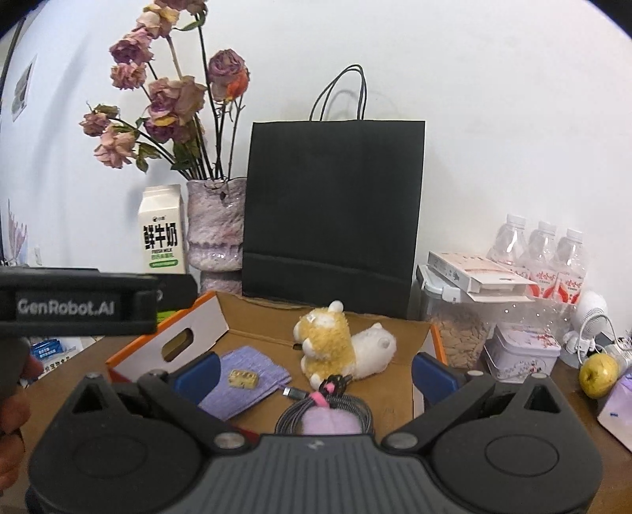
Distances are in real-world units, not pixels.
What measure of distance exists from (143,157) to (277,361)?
0.382 m

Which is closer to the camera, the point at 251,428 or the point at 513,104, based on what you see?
the point at 251,428

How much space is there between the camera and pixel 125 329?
93 millimetres

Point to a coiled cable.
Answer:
(327, 403)

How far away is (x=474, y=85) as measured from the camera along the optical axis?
34.0cm

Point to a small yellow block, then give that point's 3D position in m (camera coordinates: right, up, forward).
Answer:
(245, 378), at (-0.083, -0.106, 0.319)

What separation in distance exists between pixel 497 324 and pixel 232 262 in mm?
419

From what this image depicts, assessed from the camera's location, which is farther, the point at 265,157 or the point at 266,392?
the point at 265,157

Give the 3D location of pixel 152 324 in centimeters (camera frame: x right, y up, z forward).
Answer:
(-6.3, -1.5, 9.9)

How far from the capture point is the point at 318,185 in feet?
1.228

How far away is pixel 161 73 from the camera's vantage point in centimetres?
48.4

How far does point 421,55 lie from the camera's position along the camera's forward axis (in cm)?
34.9

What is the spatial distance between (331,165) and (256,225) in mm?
142

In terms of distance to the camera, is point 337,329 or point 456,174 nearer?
point 337,329

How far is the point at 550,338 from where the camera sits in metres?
0.333

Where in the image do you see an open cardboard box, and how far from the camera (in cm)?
(398, 329), 37.6 cm

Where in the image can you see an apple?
[597, 373]

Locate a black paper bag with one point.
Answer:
(331, 217)

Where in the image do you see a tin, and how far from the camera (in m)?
[521, 352], 0.324 m

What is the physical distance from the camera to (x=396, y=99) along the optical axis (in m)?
0.393

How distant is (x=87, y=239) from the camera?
2.430 feet

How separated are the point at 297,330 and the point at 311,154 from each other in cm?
22.9

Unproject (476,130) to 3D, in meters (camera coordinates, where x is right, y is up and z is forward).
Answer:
(0.253, 0.246, 0.368)
